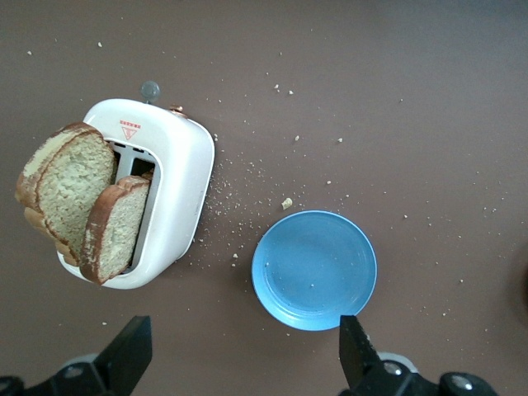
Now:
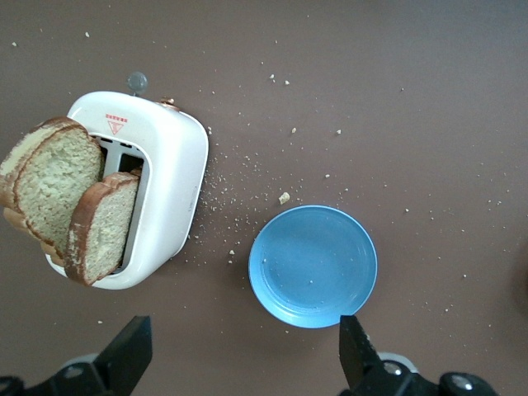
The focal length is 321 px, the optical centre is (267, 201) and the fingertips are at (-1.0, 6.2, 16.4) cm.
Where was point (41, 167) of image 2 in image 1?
[61, 170]
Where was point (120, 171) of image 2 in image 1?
[132, 174]
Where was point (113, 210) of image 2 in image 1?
[126, 211]
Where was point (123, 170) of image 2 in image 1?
[134, 174]
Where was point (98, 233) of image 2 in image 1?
[112, 233]
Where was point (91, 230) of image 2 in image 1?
[107, 230]
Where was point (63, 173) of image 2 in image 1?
[80, 176]
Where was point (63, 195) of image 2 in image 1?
[78, 196]
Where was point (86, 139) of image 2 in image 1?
[101, 143]
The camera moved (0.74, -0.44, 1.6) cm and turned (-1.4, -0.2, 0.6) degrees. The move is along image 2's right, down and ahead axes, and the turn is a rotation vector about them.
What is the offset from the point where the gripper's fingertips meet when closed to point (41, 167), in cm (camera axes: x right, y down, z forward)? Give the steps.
Same point in image 1: (61, 170)
Lens distortion: small
Corrected for the turn = (61, 170) rotated by (1.4, 0.2, -0.6) degrees = (62, 164)
Parallax in x = 62 − 41 = 21 px
Pixels from centre = 62 − 267 = -205 px
Depth = (focal length × move right − pixels from centre × move ahead) ÷ parallax = (321 × 0.74 − (-205) × 1.6) ÷ 21 = (237.54 − (-328)) ÷ 21 = 565.54 ÷ 21 = 26.9 cm
Right of the camera ≈ -19.1 cm
Down from the camera ≈ -2.9 cm
From the fingertips = (right, down, depth) − fingertips = (-19.1, -2.9, 26.9) − (-1.0, 6.2, 16.4) = (-18.1, -9.1, 10.5) cm
Between the fingers? no
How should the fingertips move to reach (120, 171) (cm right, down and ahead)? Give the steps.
Same point in image 1: (132, 174)
Lens distortion: small
Corrected for the turn = (132, 174) rotated by (1.4, 0.2, -0.6) degrees = (133, 168)
Parallax in x = 133 − 120 = 13 px
Pixels from centre = 133 − 267 = -134 px
Depth = (focal length × move right − pixels from centre × move ahead) ÷ parallax = (321 × 0.74 − (-134) × 1.6) ÷ 13 = (237.54 − (-214.4)) ÷ 13 = 451.94 ÷ 13 = 34.8 cm
Right of the camera = (x − centre x) × depth ÷ focal length = (120 − 267) × 34.8 ÷ 321 = -15.9 cm
Down from the camera = (y − centre y) × depth ÷ focal length = (171 − 201) × 34.8 ÷ 321 = -3.3 cm
From the fingertips = (right, down, depth) − fingertips = (-15.9, -3.3, 34.8) − (-1.0, 6.2, 16.4) = (-14.9, -9.5, 18.4) cm
Between the fingers? no
